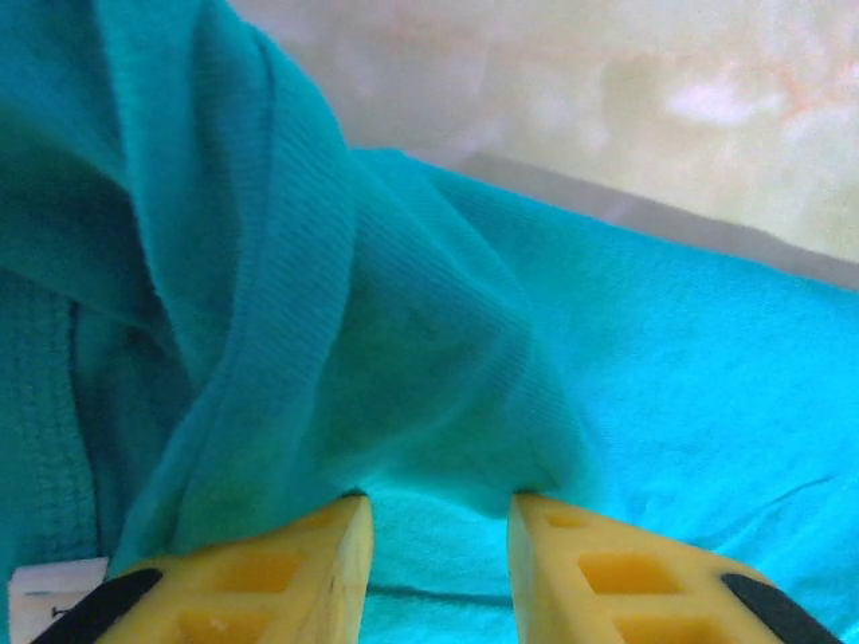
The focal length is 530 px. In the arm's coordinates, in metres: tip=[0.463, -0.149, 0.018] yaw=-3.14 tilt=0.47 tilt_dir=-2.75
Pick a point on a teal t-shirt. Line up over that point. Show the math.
Teal t-shirt: pixel (403, 337)
Spot straight below the gripper: (435, 486)
Gap right in the picture ≈ -0.006 m
Gap up in the picture ≈ 0.030 m
Picture right, in the arm's axes = (cos(yaw), sin(yaw)) = (cos(-3.14), sin(-3.14)) = (-1.000, -0.002)
Picture up, in the arm's axes = (-sin(yaw), cos(yaw)) = (0.002, -1.000)
Move = gap right · picture right + gap up · picture up = -0.006 · (-1.000, -0.002) + 0.030 · (0.002, -1.000) = (0.006, -0.030) m
Target = tip + move = (0.463, -0.149) + (0.006, -0.030) = (0.469, -0.179) m
Distance to move = √(0.006² + (-0.030)²) = 0.031 m
Lined up already (within 0.02 m)? 0.031 ≥ 0.02, so no
